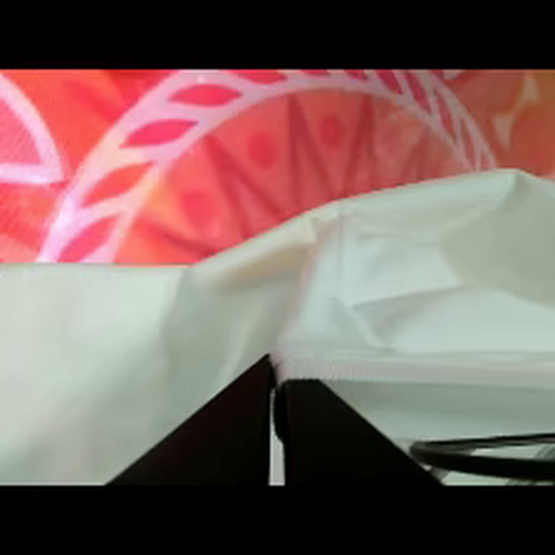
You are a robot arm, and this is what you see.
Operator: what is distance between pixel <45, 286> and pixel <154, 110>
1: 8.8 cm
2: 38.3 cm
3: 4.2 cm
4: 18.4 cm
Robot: 1
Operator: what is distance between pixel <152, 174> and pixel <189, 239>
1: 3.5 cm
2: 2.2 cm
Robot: 1
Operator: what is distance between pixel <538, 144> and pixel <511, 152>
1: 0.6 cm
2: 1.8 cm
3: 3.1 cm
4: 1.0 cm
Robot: 3
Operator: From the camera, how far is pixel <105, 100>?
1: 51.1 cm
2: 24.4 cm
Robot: 2
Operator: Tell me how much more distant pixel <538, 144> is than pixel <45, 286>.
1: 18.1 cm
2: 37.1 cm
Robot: 1
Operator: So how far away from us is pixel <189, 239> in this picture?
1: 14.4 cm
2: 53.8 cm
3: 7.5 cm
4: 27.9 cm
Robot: 4
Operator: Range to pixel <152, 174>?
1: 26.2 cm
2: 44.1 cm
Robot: 1
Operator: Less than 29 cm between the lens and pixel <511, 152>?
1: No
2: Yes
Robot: 1
